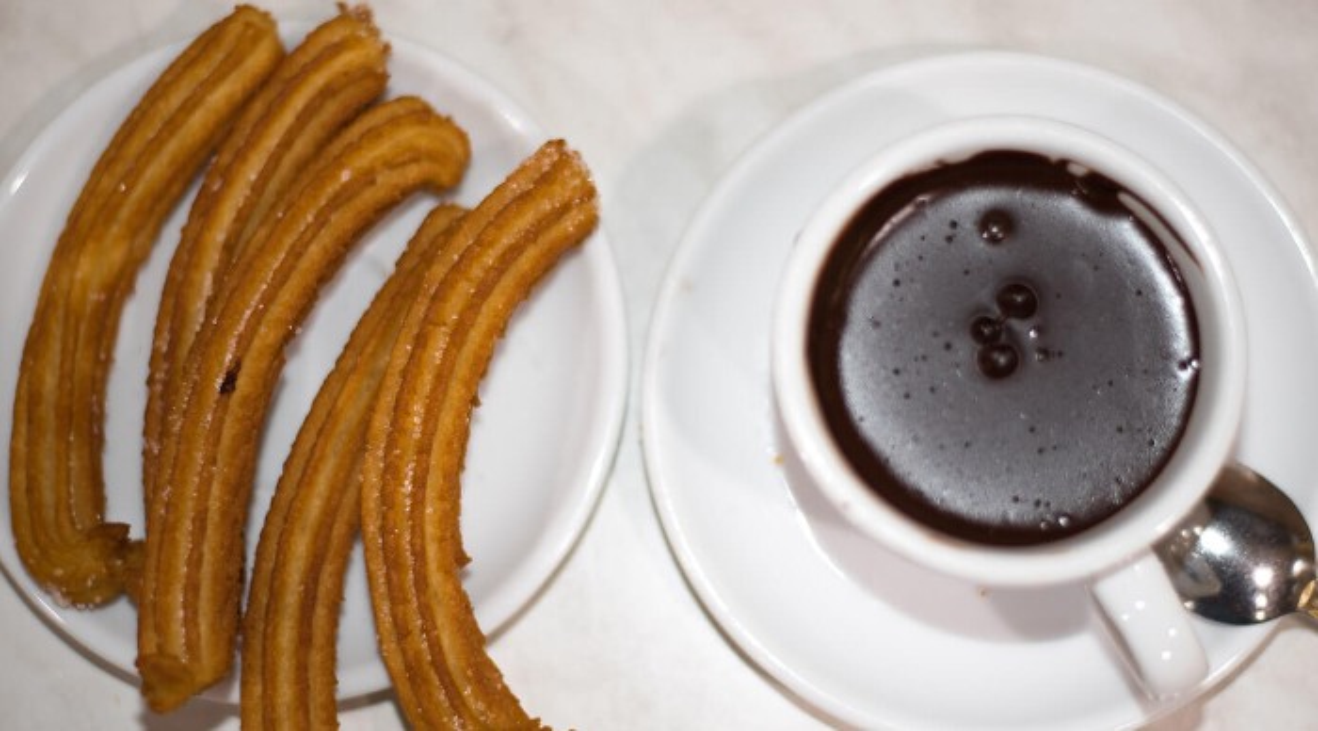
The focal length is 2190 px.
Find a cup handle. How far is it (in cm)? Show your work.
Location: (1151, 626)
Edges: (1121, 568), (1185, 690)
Size in the image = √((1185 − 1121)² + (690 − 568)²) = 138 px
True size ≈ 2.7 cm
Depth = focal length × true size ÷ size in the image = 2190 × 2.7 ÷ 138 = 42.8 cm
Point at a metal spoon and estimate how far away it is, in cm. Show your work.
Location: (1243, 552)
Edges: (1217, 479), (1269, 618)
Size in the image = √((1269 − 1217)² + (618 − 479)²) = 148 px
True size ≈ 3.3 cm
Depth = focal length × true size ÷ size in the image = 2190 × 3.3 ÷ 148 = 48.8 cm
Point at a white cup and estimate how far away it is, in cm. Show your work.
Location: (1089, 547)
Edges: (891, 146), (1202, 677)
Size in the image = √((1202 − 891)² + (677 − 146)²) = 615 px
True size ≈ 12.2 cm
Depth = focal length × true size ÷ size in the image = 2190 × 12.2 ÷ 615 = 43.4 cm
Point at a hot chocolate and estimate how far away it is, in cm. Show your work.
Location: (1004, 347)
Edges: (880, 193), (1128, 502)
Size in the image = √((1128 − 880)² + (502 − 193)²) = 396 px
True size ≈ 8.1 cm
Depth = focal length × true size ÷ size in the image = 2190 × 8.1 ÷ 396 = 44.8 cm
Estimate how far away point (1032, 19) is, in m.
0.54
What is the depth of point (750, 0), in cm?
54.2
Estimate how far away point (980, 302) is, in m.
0.45
